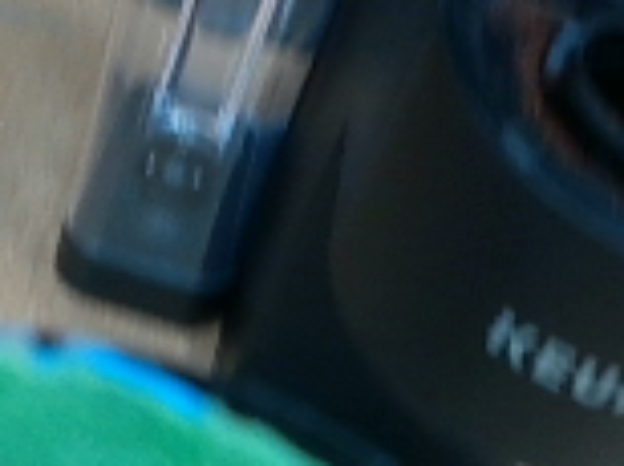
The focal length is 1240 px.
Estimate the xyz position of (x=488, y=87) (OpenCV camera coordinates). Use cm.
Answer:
(3.9, -3.2, 27.3)

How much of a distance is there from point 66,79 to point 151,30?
207 millimetres

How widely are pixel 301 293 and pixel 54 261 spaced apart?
0.542ft

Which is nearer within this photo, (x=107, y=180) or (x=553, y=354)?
(x=553, y=354)

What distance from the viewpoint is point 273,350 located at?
447 millimetres

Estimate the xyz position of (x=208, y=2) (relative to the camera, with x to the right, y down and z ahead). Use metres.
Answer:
(-0.031, -0.070, 0.383)

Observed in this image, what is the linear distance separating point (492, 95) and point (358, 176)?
0.061m

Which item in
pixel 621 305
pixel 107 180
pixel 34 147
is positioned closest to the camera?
pixel 621 305

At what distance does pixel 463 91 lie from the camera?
0.885 ft

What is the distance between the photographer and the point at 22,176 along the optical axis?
576 mm

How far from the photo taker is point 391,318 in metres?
0.300

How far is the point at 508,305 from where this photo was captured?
0.272 metres

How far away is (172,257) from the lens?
525 mm

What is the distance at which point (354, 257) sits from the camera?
0.314 m

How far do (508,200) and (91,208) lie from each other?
0.936ft

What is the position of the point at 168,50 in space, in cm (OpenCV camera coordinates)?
(-4.6, -5.8, 39.9)

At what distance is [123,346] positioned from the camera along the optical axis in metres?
0.532

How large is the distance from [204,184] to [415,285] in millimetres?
221

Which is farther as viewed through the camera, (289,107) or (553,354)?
(289,107)

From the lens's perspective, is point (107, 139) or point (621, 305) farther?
point (107, 139)

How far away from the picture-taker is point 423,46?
11.43 inches

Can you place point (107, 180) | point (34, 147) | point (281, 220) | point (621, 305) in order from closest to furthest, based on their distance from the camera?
point (621, 305) → point (281, 220) → point (107, 180) → point (34, 147)

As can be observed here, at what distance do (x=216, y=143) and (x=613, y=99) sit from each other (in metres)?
0.205
